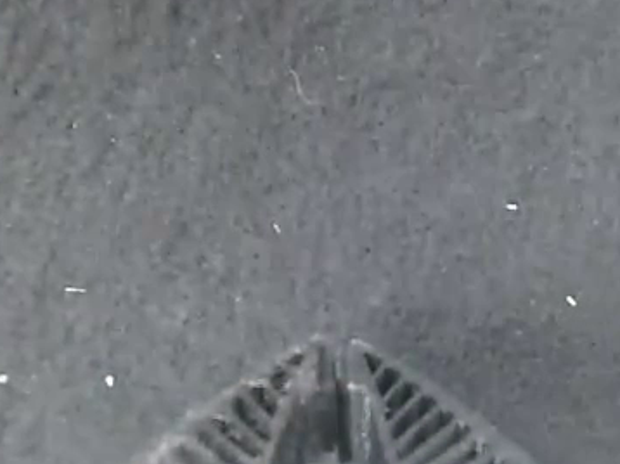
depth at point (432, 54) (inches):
5.9
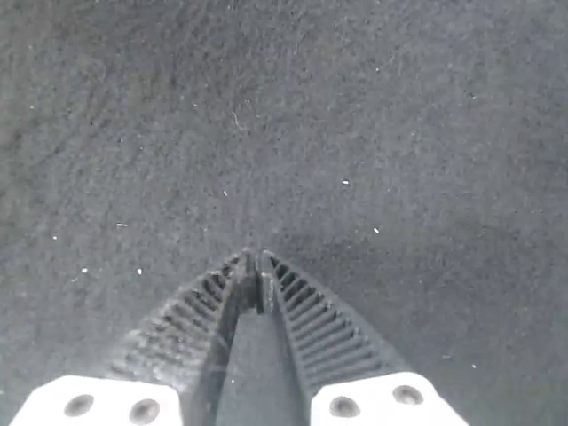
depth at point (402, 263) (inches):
5.9
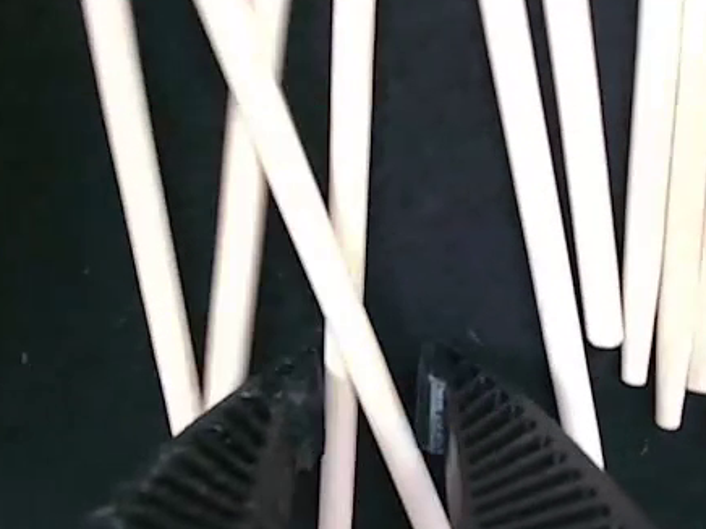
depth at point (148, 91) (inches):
4.3
